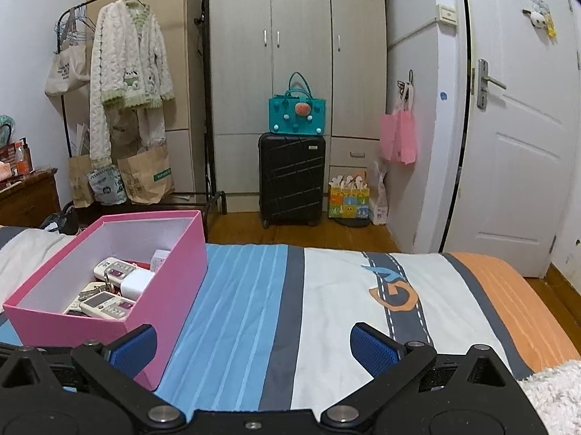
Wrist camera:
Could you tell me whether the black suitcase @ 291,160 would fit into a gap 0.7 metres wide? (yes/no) Yes.
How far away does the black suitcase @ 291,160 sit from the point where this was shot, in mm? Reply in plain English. The black suitcase @ 291,160 appears at a camera distance of 1514 millimetres.
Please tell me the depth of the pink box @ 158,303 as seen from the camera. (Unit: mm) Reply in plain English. The pink box @ 158,303 lies at roughly 306 millimetres from the camera.
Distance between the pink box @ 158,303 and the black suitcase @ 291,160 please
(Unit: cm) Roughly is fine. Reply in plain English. Straight-line distance, the pink box @ 158,303 to the black suitcase @ 291,160: 136 centimetres.
